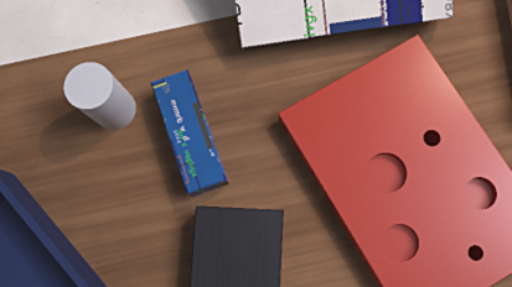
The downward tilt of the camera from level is 78 deg.
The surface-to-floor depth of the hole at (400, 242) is 0.2 in.
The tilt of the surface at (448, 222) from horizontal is 0 deg.
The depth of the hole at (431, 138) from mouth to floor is 0.6 in.
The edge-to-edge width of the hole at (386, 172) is 1.0 in.
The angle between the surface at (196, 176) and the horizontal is 0 deg.
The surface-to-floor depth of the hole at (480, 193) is 0.3 in.
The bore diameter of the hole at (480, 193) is 0.8 in.
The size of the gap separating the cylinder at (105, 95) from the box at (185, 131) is 0.6 in.
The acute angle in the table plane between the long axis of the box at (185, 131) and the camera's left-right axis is 70 deg.
